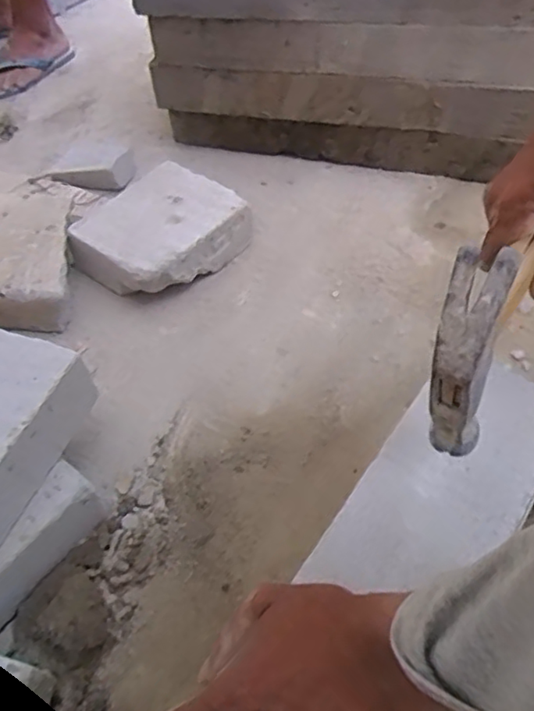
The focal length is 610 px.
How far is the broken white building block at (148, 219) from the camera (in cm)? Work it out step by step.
Opposite edges: (94, 279), (230, 189)
Real size ≈ 22.8 cm
Size in pixels = √((230 - 94)² + (279 - 189)²) = 163 px
Depth = focal length × real size / size in pixels = 610 × 22.8 / 163 = 85.3 cm
